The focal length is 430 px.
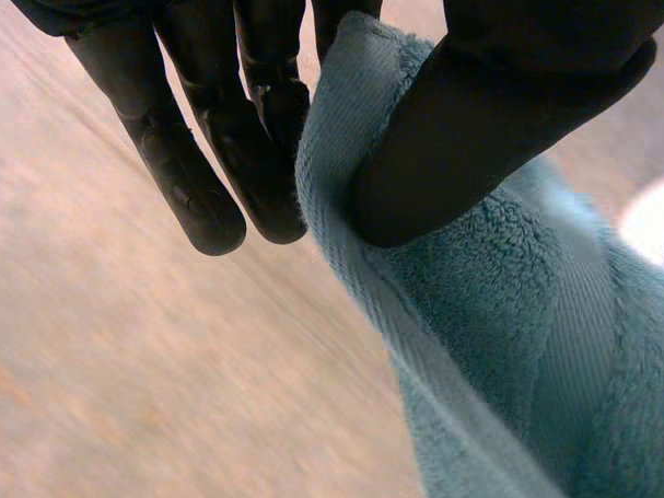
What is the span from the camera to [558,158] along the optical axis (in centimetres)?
84.4

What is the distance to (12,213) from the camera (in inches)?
25.00

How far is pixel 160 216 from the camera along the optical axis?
676 mm

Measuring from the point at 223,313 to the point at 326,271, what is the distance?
0.176 m

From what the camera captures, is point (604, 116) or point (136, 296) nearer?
point (136, 296)

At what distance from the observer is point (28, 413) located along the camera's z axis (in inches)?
23.08

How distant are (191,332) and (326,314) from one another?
0.684ft

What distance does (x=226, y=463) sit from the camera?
61.6 centimetres

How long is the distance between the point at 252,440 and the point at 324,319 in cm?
20.9

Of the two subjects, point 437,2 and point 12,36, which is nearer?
point 12,36

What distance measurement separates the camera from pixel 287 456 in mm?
633

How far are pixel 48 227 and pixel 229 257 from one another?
27.1 centimetres

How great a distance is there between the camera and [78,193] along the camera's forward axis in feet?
2.163

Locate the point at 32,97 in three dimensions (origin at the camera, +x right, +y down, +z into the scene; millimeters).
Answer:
(-477, -241, 675)

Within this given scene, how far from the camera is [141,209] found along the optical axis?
2.206 feet

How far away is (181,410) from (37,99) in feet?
1.770

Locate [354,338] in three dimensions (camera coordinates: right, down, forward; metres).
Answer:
(0.037, 0.144, 0.690)

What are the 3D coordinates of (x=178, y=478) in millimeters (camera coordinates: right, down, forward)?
(-216, 325, 601)

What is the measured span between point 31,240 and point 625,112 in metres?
1.138

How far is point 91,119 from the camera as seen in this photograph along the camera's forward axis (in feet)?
2.250

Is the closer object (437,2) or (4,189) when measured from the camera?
(4,189)
